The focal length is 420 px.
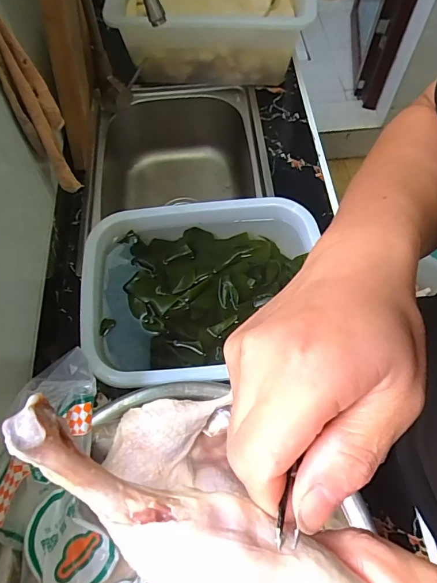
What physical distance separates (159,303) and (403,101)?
1486 mm

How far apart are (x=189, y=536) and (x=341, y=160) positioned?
1.824 metres

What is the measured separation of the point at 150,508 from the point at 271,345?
7.2 centimetres

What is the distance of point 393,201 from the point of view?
236mm

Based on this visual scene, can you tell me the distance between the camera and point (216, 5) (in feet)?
2.887

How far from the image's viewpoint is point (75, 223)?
2.340 feet

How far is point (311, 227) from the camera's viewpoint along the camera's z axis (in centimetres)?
60.9

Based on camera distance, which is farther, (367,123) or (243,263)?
(367,123)

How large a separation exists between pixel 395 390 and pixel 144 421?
0.312m

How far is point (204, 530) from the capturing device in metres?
0.141

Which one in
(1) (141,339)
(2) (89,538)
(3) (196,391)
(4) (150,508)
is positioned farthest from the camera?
(1) (141,339)

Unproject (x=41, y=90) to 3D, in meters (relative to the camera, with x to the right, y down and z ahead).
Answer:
(-0.217, -0.246, 0.500)

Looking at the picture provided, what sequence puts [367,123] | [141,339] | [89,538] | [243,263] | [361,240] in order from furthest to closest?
[367,123] → [243,263] → [141,339] → [89,538] → [361,240]

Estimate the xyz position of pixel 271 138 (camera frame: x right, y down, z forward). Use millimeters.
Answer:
(105, -302, 825)

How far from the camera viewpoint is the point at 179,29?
29.68 inches

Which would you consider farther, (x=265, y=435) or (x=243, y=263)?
(x=243, y=263)

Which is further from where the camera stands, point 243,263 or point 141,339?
point 243,263

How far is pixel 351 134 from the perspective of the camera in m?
1.710

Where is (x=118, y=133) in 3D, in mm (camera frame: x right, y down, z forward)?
(-232, -367, 952)

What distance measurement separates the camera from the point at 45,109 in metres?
0.516

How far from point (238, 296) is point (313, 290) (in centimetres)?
35.7

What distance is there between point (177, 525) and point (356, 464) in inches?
2.61

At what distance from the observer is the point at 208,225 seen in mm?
614
